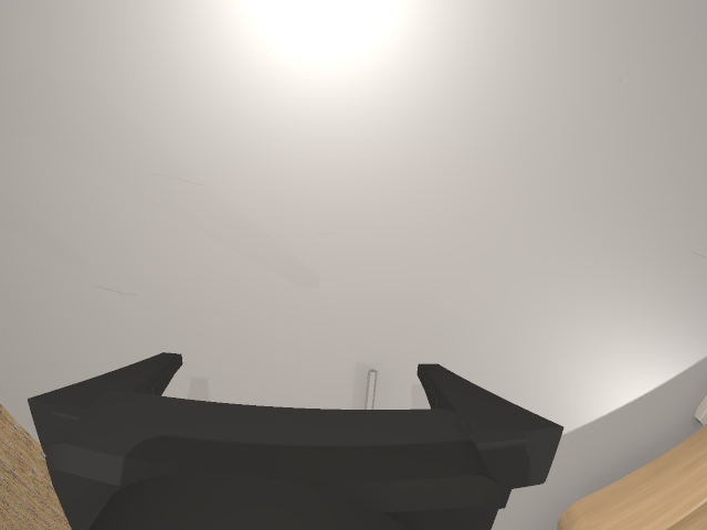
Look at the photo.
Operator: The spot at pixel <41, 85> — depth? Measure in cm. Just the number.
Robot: 14.4
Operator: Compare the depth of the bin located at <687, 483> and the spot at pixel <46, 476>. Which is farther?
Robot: spot at pixel <46, 476>
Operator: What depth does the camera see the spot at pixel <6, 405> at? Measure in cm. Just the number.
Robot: 17.9
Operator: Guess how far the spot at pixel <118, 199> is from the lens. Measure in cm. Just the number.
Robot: 15.7
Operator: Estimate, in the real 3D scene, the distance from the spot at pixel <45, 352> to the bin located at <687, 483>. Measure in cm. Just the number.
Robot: 40.1
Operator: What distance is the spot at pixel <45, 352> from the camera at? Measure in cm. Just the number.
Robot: 17.2
